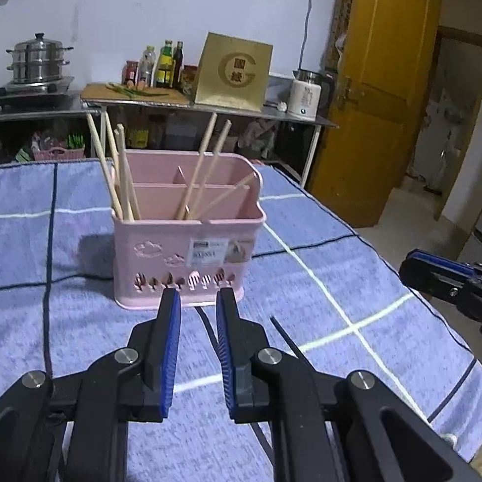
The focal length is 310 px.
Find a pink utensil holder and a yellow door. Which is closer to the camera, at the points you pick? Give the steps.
Pink utensil holder: at (187, 239), depth ≈ 27.9 cm
Yellow door: at (378, 70), depth ≈ 135.2 cm
Compare the depths: 27.9 < 135.2
Answer: pink utensil holder
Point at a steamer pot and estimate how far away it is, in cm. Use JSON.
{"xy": [39, 63], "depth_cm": 101.6}
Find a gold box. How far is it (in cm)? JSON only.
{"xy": [235, 75], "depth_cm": 115.2}
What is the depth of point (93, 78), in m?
1.397
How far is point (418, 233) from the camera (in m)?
2.098
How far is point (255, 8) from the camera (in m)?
1.383
